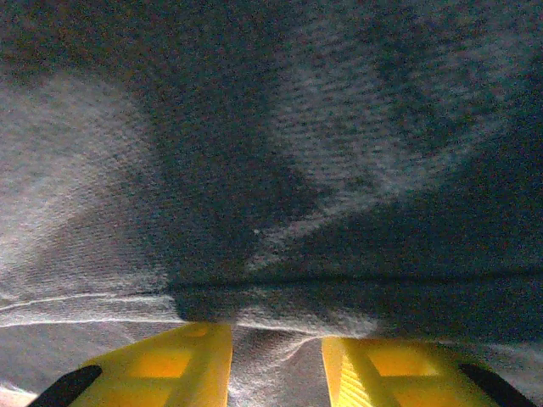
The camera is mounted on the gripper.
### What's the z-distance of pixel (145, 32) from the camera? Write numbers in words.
Five centimetres.

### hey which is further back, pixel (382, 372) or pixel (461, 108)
Pixel (382, 372).

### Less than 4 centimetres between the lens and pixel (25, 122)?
No.

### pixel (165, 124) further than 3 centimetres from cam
Yes.

